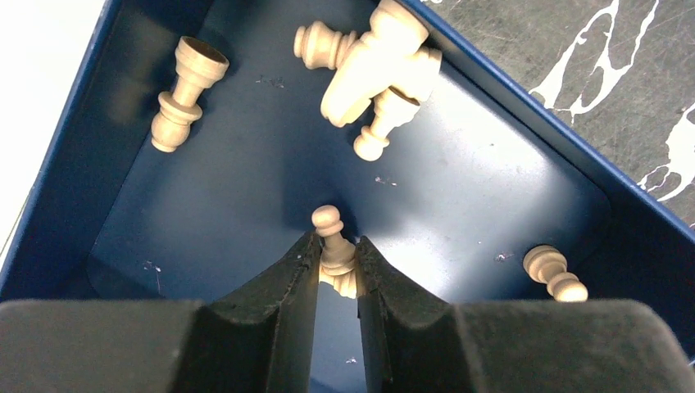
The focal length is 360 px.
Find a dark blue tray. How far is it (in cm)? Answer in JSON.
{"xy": [488, 184], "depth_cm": 14.4}
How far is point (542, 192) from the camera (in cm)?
14.4
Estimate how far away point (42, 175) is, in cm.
9.1
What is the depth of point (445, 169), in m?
0.14
